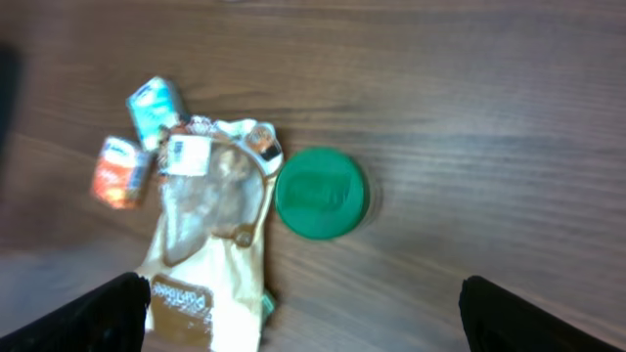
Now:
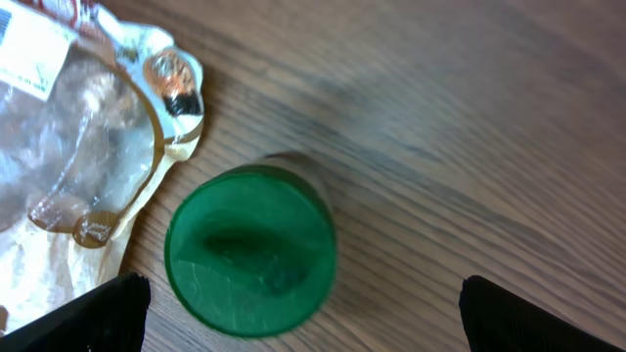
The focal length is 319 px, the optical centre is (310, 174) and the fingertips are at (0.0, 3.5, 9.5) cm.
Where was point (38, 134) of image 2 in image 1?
[205, 195]
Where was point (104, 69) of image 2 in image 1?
[227, 149]
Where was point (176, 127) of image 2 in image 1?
[270, 167]
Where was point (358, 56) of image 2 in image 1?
[358, 83]
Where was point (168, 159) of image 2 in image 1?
[271, 187]
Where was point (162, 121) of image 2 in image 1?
[263, 166]
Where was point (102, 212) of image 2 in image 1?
[244, 225]
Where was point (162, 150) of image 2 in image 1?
[266, 183]
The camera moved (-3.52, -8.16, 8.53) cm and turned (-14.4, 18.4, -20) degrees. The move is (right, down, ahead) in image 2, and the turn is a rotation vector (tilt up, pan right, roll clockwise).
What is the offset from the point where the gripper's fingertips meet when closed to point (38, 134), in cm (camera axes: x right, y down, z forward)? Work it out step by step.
Match in image 1: (205, 195)
Lens distortion: small
Without the rotation = (205, 195) rotated by (14.4, -18.4, 20) degrees = (83, 45)
Shift in y = 45 − 134 = -89 px
Pixels from centre = 45 − 174 = -129 px
Depth = (focal length × move down − pixels from centre × move ahead) / shift = (319 × (-8.16) − (-129) × 8.53) / (-89) = (-2603.04 − (-1100.37)) / (-89) = -1502.67 / (-89) = 16.9 cm
Right of the camera ≈ -14.6 cm
Down from the camera ≈ -2.2 cm
From the fingertips = (right, down, depth) − fingertips = (-14.6, -2.2, 16.9) − (0.0, 3.5, 9.5) = (-14.6, -5.7, 7.4) cm
Between the fingers? no
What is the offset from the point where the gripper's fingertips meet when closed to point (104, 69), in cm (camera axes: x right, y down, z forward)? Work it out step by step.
Match in image 1: (227, 149)
Lens distortion: small
Without the rotation = (227, 149) rotated by (14.4, -18.4, 20) degrees = (127, 1)
Shift in y = 1 − 69 = -68 px
Pixels from centre = 1 − 174 = -173 px
Depth = (focal length × move down − pixels from centre × move ahead) / shift = (319 × (-8.16) − (-173) × 8.53) / (-68) = (-2603.04 − (-1475.69)) / (-68) = -1127.35 / (-68) = 16.6 cm
Right of the camera ≈ -10.9 cm
Down from the camera ≈ -5.5 cm
From the fingertips = (right, down, depth) − fingertips = (-10.9, -5.5, 16.6) − (0.0, 3.5, 9.5) = (-10.9, -9.0, 7.1) cm
Between the fingers? no
